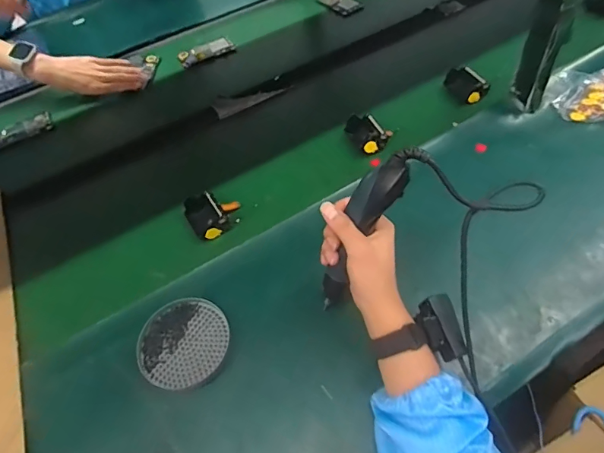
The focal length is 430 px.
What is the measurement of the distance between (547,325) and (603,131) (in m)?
0.40

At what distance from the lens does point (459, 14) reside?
3.267ft

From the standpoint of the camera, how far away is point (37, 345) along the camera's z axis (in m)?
0.58

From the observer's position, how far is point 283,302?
1.916 ft

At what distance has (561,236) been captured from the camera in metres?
0.61

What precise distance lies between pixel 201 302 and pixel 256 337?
86 mm

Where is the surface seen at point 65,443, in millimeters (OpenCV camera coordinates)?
(-271, 249, 499)

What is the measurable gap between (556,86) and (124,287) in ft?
2.55

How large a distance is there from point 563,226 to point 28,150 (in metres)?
0.99

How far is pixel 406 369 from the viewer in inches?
18.27

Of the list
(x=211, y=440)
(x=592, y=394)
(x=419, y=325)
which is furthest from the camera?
(x=592, y=394)

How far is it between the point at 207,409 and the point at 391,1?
44.05 inches

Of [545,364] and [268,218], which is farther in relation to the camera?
[268,218]

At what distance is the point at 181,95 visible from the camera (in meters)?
0.97

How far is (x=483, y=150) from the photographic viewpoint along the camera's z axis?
0.70m

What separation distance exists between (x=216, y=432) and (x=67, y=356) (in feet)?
0.73

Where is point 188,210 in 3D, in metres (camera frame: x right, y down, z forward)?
(-0.180, -0.025, 0.685)

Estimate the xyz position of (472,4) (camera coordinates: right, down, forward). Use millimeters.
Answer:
(404, -523, 1007)

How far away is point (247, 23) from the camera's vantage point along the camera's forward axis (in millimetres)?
1111

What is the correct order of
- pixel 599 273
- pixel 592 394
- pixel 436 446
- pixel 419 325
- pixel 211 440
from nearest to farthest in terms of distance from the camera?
pixel 436 446, pixel 419 325, pixel 211 440, pixel 599 273, pixel 592 394

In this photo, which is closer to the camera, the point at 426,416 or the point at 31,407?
the point at 426,416

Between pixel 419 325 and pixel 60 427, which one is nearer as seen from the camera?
pixel 419 325

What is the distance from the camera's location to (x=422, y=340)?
0.46 m
